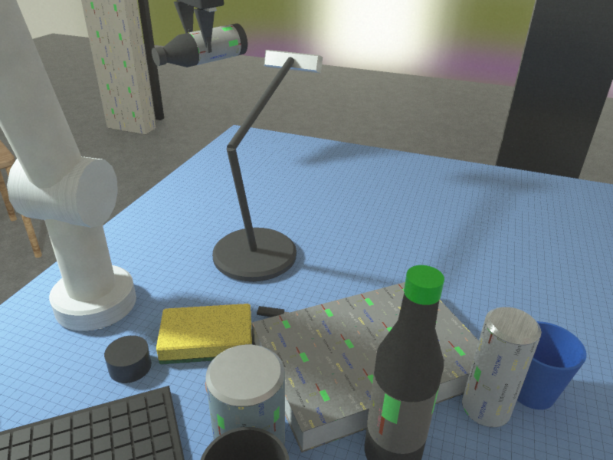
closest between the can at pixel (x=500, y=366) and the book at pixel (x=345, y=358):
can
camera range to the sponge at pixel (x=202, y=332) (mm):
634
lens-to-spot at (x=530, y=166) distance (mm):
1446
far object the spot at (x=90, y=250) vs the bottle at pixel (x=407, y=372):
spot at (x=90, y=250)
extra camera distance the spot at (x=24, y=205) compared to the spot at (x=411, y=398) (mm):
142
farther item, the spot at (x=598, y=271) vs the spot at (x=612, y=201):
spot at (x=612, y=201)
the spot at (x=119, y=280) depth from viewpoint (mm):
703
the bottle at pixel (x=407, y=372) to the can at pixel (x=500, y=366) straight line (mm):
131
